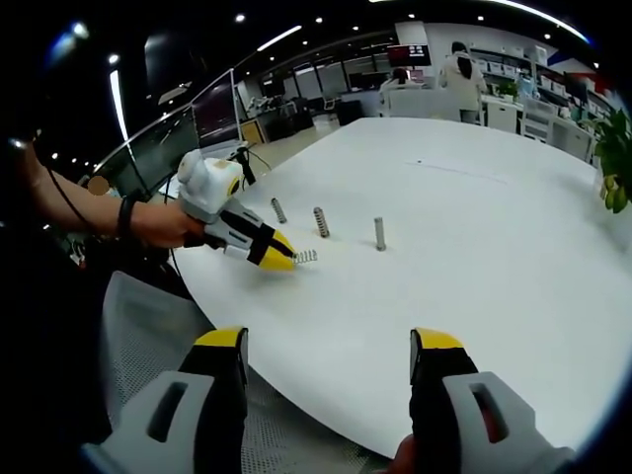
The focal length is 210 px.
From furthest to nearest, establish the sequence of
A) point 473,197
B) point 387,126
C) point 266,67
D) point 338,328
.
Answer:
point 266,67, point 387,126, point 473,197, point 338,328

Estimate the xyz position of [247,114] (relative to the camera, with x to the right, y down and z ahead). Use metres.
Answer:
(-2.097, -3.501, 4.689)

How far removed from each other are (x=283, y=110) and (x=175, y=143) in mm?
3118

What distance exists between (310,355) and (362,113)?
4748 millimetres

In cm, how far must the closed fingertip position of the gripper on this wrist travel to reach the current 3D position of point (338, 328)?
12.4

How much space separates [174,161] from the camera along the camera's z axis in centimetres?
430.7

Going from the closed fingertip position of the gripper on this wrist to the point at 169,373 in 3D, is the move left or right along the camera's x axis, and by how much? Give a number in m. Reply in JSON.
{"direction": "left", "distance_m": 0.065}

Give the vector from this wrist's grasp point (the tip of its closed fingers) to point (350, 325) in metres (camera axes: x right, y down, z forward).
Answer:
(0.028, 0.040, 0.114)

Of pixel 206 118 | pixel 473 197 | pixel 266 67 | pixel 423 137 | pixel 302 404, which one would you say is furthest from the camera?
pixel 266 67

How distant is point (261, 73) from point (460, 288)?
6.521 m

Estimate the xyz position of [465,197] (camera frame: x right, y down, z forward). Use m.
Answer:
(0.292, -0.092, 0.353)

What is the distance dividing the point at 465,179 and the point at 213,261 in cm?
60.6

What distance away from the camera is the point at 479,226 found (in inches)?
11.40

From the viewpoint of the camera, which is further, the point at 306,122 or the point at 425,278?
the point at 306,122

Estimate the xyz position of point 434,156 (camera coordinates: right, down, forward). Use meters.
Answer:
(0.322, -0.247, 0.510)

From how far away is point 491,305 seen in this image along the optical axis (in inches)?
7.62

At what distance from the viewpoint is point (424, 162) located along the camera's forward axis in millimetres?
496

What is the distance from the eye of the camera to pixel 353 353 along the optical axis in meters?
0.213

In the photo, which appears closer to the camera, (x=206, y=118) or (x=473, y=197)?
(x=473, y=197)

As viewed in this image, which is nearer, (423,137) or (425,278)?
(425,278)

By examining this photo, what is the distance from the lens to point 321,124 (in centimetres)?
468.4

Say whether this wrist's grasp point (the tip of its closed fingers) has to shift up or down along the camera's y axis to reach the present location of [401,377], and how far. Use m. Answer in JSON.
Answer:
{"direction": "down", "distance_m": 0.082}

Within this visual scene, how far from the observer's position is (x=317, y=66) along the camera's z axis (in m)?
4.074

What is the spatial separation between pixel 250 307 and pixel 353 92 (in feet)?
16.278

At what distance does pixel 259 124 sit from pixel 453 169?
509.4 cm

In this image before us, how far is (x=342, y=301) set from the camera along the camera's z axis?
0.268 meters

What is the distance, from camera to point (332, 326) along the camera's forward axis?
0.245 m
